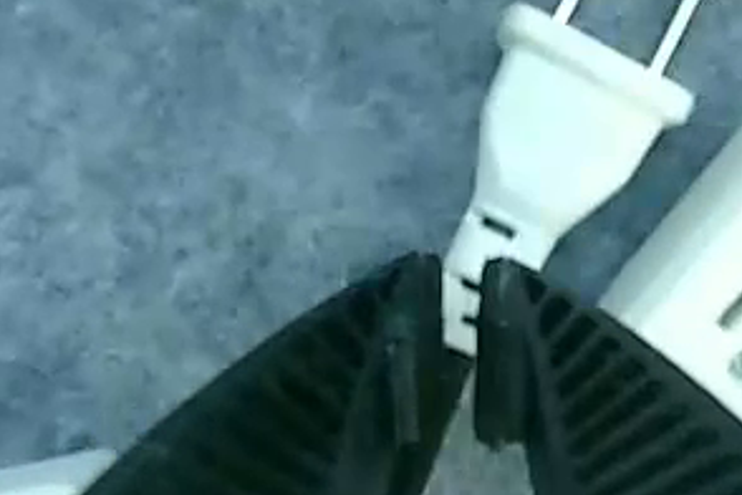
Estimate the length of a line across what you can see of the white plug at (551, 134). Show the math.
Real span ≈ 1.9 cm
Endpoints: (493, 81), (614, 192)
Apparent span = sqrt((614 - 493)^2 + (192 - 81)^2) = 164 px
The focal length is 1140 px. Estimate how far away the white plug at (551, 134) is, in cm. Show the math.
Depth = focal length * real span / apparent span = 1140 * 1.9 / 164 = 13.2 cm
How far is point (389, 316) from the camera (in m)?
0.112
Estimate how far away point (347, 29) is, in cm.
14.1
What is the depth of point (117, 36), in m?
0.142
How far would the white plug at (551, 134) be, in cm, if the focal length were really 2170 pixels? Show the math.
Depth = focal length * real span / apparent span = 2170 * 1.9 / 164 = 25.1 cm
